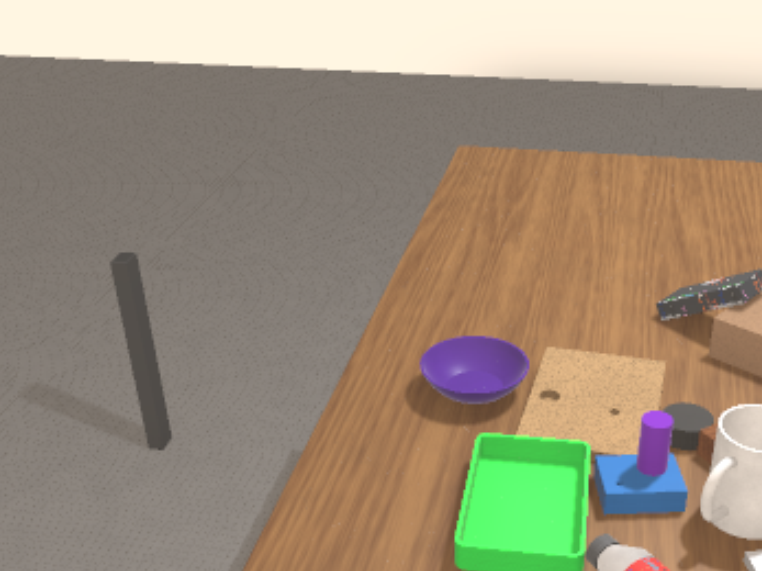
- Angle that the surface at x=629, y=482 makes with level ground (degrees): 2°
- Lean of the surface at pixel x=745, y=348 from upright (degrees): 0°
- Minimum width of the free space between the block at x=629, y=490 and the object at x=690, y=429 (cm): 4.2 cm
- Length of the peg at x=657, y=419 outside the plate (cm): 5.5 cm
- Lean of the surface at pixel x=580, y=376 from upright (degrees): 90°
